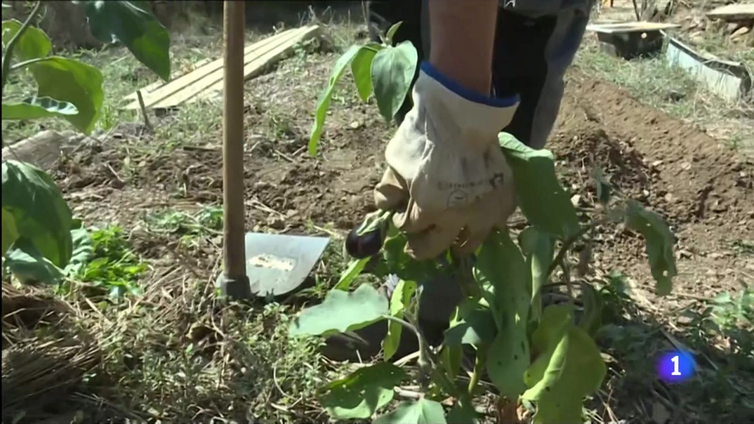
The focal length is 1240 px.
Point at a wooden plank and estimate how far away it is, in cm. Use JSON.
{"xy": [216, 69], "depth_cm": 390.8}
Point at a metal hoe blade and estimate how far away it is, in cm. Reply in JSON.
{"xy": [281, 261], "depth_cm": 214.7}
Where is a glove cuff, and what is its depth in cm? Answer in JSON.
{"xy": [462, 108], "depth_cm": 149.7}
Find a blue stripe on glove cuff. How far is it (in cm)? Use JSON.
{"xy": [467, 91], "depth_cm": 150.1}
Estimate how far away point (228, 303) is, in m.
1.992
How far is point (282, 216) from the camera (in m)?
2.460
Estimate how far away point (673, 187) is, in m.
2.780
